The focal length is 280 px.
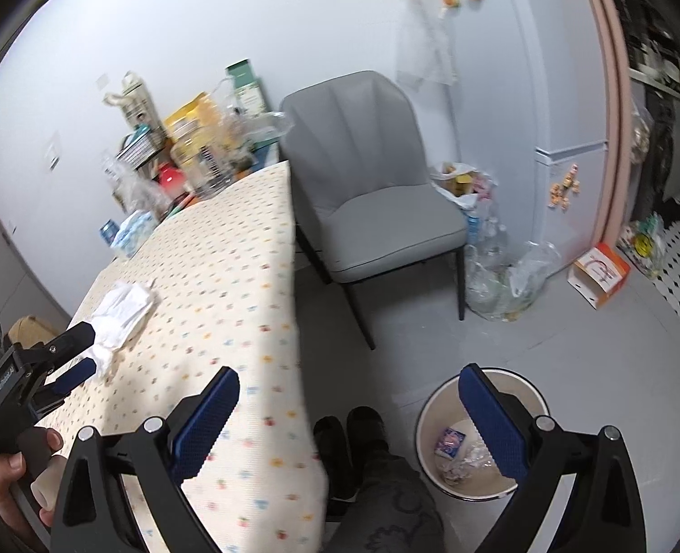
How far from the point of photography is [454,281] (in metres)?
1.130

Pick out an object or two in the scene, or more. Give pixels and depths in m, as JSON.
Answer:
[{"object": "smooth plastic bin", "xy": [427, 423], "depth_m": 0.440}]

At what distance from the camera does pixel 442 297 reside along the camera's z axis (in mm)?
1097

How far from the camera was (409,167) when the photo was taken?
927 mm

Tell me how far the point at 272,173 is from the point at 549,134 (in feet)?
2.564

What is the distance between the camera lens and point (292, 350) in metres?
0.249

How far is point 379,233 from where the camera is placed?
2.643ft

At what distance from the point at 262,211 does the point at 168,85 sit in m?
0.909

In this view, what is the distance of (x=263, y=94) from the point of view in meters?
0.868

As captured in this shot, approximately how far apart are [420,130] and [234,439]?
1.235 metres

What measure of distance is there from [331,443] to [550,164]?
1.089 meters

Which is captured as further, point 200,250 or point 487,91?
point 487,91

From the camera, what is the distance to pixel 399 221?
2.680 ft

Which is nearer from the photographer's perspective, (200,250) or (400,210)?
(200,250)

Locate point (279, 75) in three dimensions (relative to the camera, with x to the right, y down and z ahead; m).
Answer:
(-0.234, -0.764, 0.831)

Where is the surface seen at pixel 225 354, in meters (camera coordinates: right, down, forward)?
(-0.103, 0.068, 0.225)

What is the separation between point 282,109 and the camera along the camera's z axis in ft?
2.833

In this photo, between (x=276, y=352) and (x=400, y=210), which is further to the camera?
(x=400, y=210)
